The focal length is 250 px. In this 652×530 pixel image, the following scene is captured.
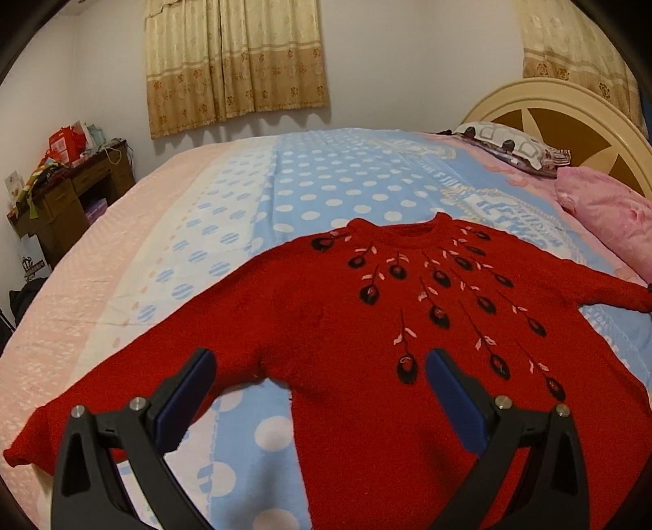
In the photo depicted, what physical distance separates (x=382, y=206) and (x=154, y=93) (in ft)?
7.238

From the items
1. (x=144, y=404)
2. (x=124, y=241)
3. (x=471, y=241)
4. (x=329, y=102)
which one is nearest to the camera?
(x=144, y=404)

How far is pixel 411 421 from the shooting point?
0.145 meters

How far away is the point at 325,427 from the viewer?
0.480 feet

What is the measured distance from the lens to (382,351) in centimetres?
19.9

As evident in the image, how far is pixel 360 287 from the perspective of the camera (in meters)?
0.269

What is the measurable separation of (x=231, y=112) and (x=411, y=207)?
185.3 centimetres

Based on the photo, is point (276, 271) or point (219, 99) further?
point (219, 99)

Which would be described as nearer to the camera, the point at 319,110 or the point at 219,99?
the point at 219,99

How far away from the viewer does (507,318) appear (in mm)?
212

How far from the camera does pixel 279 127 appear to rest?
6.029ft

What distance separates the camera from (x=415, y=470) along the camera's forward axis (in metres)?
0.113

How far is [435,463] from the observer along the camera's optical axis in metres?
0.115

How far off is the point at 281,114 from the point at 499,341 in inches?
83.70

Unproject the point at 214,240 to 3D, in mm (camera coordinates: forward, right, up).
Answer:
(369, -176, 41)

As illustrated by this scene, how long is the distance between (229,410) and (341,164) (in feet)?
2.017

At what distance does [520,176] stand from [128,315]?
1.126 m

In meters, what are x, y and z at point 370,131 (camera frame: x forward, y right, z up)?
(1.132, 0.229, 0.679)

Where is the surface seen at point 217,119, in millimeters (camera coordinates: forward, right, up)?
(1638, -859, 1194)

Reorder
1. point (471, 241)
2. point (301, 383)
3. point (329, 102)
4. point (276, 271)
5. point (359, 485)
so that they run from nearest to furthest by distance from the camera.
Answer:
1. point (359, 485)
2. point (301, 383)
3. point (276, 271)
4. point (471, 241)
5. point (329, 102)

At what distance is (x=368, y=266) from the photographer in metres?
0.299

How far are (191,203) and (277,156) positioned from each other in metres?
0.321

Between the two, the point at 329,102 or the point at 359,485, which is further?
the point at 329,102
